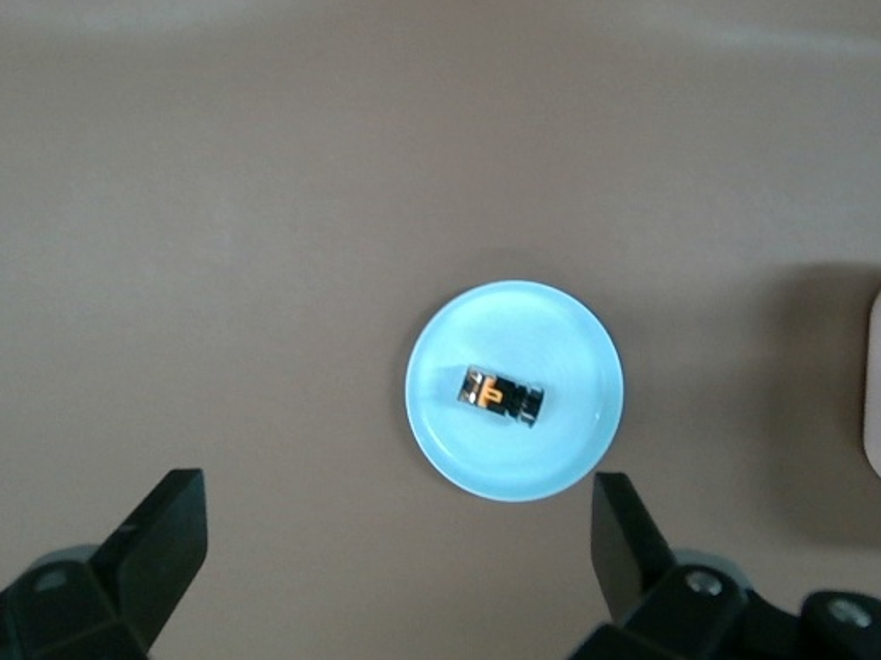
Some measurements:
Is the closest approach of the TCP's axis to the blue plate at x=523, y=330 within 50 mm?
No
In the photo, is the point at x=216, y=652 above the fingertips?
No
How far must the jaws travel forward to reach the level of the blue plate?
Approx. 406 mm
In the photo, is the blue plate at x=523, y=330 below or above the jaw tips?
Above
